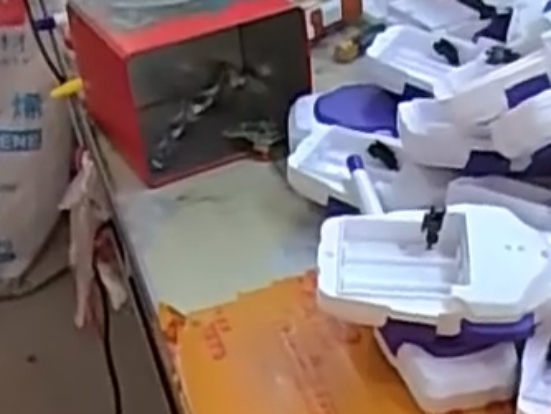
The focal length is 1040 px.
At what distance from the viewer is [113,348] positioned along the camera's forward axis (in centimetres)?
86.9

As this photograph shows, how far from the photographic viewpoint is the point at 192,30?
2.060 feet

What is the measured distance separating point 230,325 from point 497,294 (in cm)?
14.8

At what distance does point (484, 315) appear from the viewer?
1.466ft

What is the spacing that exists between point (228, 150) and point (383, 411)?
25.2 centimetres

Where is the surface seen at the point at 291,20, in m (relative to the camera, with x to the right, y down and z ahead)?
(0.011, -0.122, 0.686)

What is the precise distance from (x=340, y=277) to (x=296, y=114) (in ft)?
0.65

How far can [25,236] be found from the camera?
1.64m

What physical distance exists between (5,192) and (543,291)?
1258 mm

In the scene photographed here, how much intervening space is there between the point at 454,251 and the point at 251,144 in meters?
0.23

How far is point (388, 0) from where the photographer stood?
830 mm

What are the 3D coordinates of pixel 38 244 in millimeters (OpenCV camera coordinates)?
(-365, 59, 1636)

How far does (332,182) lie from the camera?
0.60 meters

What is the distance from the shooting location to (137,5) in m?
0.66

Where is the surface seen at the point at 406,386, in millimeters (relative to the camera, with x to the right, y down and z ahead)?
(63, 86, 491)

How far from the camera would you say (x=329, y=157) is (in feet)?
2.01

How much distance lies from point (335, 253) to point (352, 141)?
158mm

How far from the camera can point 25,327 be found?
5.645 feet
